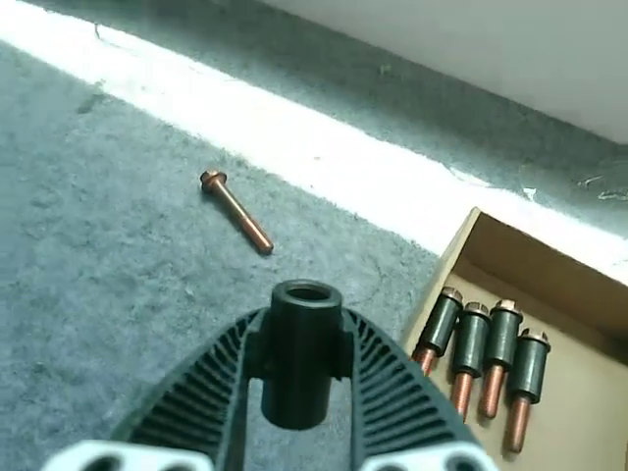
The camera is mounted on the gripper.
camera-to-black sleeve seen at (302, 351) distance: 0.12 meters
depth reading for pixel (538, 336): 0.28 meters
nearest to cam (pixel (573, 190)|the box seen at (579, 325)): the box seen at (579, 325)
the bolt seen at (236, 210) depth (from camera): 0.31 meters
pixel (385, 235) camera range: 0.33 meters
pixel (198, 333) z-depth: 0.27 meters
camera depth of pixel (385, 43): 0.46 meters
